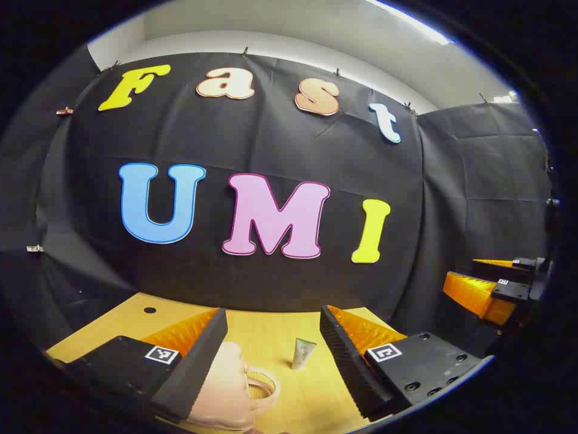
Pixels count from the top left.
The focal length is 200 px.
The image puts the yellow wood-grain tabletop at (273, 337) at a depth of 53.7 cm.
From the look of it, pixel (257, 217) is 66.2 cm from the camera.
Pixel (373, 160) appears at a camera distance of 77.4 cm.
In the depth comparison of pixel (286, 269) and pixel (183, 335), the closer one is pixel (183, 335).
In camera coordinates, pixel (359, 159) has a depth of 75.9 cm.
